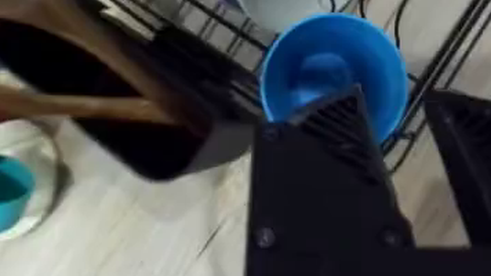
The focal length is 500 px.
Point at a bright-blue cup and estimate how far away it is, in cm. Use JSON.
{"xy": [334, 53], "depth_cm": 30.3}
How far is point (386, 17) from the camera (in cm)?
38.1
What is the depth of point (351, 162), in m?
0.149
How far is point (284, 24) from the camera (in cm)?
34.1
